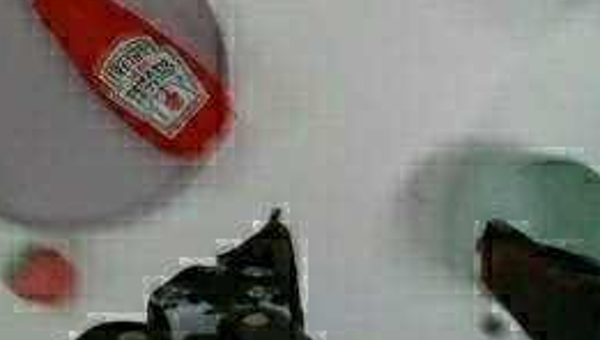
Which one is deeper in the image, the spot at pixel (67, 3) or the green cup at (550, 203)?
The green cup at (550, 203) lies farther out.

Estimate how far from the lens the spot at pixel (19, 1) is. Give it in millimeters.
Maybe 554 millimeters.

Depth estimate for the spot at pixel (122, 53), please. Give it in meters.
Somewhere near 0.527 meters.

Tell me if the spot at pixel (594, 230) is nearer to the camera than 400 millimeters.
no

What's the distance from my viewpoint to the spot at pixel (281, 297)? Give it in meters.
Looks like 0.123 meters.

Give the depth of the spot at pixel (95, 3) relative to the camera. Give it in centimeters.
Roughly 53.4 centimeters.

